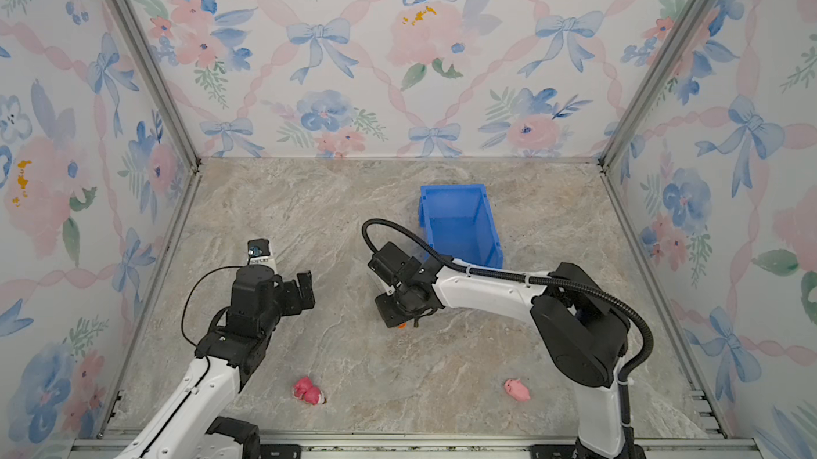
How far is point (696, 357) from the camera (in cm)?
92.8
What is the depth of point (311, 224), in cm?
108.9
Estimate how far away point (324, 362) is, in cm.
87.4
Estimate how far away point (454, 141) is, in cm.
121.8
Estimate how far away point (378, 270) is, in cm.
76.9
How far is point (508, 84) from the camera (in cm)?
107.0
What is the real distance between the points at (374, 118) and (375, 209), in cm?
24.4
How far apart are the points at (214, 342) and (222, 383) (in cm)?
7.1
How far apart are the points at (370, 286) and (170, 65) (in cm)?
70.1
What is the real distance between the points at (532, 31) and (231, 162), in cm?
84.2
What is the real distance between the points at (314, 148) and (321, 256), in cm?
34.8
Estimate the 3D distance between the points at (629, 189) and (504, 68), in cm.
49.8
